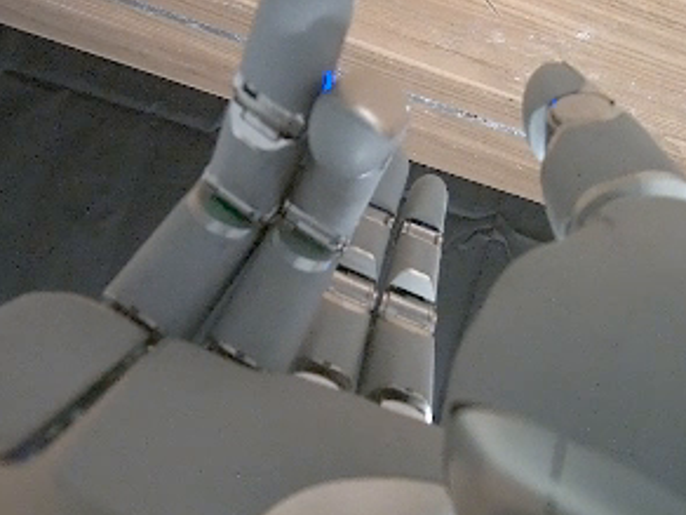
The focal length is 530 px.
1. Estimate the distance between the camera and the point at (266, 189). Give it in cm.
10.2 centimeters.
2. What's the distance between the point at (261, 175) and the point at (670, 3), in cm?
24.6 centimeters.
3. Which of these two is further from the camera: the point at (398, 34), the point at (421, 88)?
The point at (421, 88).
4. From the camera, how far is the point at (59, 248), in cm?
71.4 centimeters.
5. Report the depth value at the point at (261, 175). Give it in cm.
10.0 centimeters.
